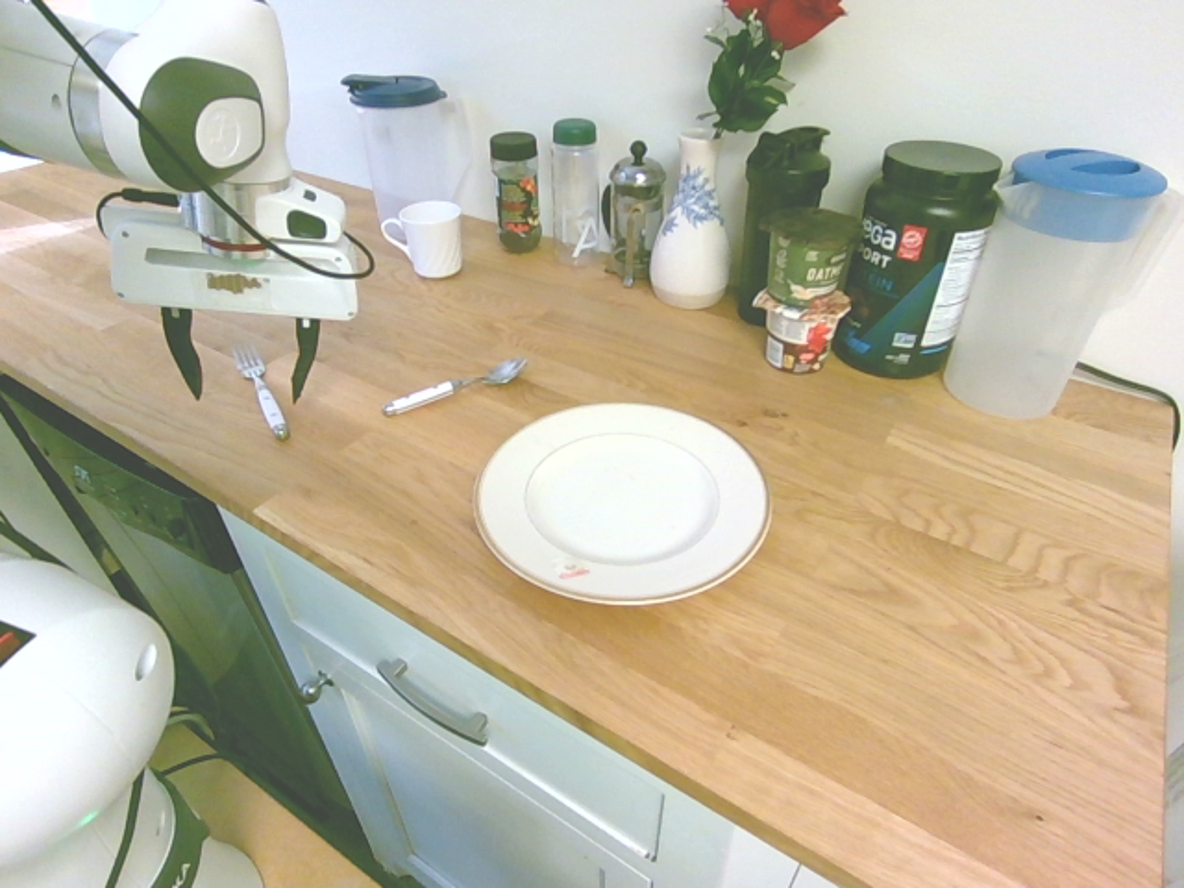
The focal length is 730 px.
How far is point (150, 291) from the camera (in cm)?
62.4
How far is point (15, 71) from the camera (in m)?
0.45
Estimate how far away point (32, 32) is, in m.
0.46
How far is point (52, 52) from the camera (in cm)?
45.2
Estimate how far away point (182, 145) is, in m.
0.47
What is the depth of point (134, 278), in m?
0.61
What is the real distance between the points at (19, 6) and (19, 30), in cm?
2.3
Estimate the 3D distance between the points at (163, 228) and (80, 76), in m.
0.16
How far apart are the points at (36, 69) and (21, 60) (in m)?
0.01
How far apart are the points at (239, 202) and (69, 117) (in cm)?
12.8
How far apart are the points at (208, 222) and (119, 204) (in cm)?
8.3
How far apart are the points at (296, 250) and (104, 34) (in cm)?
19.4
